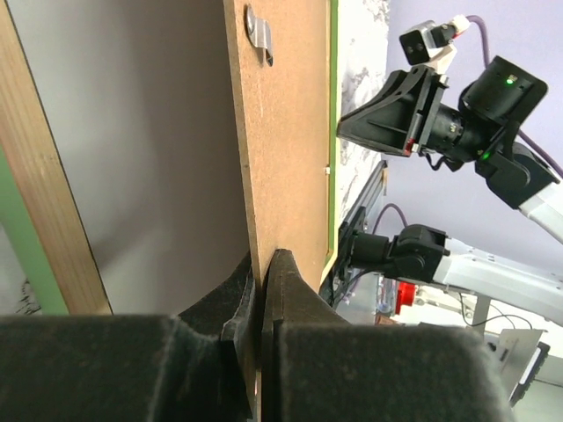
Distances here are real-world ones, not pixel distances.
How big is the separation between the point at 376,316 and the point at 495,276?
25.42 inches

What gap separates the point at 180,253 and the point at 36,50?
0.118 m

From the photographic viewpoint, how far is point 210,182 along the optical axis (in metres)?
0.218

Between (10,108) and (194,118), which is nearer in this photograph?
(10,108)

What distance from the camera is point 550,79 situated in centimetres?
61.0

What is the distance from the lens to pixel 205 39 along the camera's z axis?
19.3 cm

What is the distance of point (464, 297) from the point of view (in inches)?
36.49

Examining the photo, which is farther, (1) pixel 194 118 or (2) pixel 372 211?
(2) pixel 372 211

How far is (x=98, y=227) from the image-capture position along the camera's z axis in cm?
15.0

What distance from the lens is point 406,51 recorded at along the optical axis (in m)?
0.416

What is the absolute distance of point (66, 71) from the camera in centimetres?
12.8

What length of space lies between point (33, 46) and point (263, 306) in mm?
118

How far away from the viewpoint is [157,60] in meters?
0.166

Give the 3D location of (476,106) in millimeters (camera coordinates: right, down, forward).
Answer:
(222, -125, 393)

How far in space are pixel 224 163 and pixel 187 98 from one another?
52mm

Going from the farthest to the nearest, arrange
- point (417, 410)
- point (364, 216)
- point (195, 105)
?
point (364, 216), point (195, 105), point (417, 410)

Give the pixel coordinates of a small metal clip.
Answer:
[259,37]

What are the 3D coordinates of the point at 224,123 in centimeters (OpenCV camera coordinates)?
(-3.8, -5.9, 22.3)
